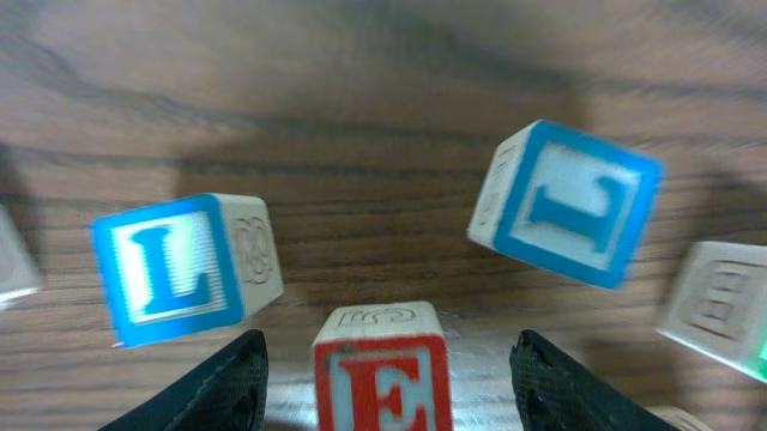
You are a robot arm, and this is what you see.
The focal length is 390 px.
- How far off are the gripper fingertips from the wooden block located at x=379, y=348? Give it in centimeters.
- approx 1.1 cm
